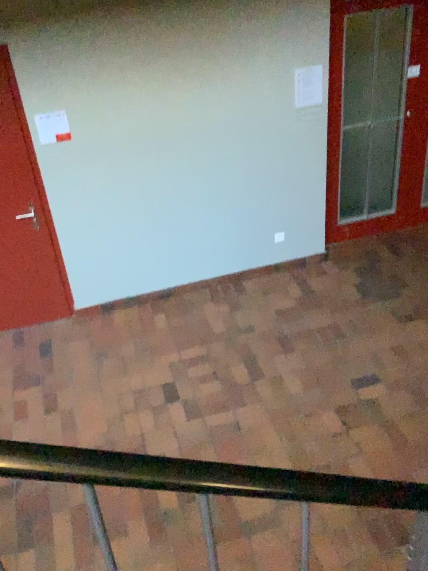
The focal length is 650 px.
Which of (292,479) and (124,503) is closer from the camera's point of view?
(292,479)

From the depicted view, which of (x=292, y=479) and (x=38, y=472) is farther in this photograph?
(x=292, y=479)

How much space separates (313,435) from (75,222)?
7.61ft

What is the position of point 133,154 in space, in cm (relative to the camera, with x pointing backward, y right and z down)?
(-469, -58, -95)

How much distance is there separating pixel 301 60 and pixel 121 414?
9.14 feet

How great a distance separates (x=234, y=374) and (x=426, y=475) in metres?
1.43

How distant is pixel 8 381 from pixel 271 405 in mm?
1918

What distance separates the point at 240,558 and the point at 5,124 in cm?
307

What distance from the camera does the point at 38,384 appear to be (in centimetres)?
467

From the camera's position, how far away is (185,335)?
16.4 ft

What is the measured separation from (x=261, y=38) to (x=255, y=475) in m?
4.11

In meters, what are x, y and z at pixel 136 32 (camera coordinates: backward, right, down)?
(-4.23, -0.51, -1.66)

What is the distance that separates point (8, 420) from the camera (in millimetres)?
4375

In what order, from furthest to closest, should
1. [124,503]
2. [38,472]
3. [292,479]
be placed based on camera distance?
[124,503] > [292,479] > [38,472]

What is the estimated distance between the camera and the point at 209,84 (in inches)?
180

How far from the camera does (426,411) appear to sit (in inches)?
162

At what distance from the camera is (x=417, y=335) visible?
4770mm

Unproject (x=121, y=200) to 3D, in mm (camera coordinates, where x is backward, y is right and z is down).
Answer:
(-4863, -696, -637)

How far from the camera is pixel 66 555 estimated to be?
3512 millimetres

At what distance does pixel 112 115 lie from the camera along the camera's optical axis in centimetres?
449

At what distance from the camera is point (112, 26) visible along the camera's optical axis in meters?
4.16

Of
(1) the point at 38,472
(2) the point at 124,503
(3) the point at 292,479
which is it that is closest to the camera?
(1) the point at 38,472
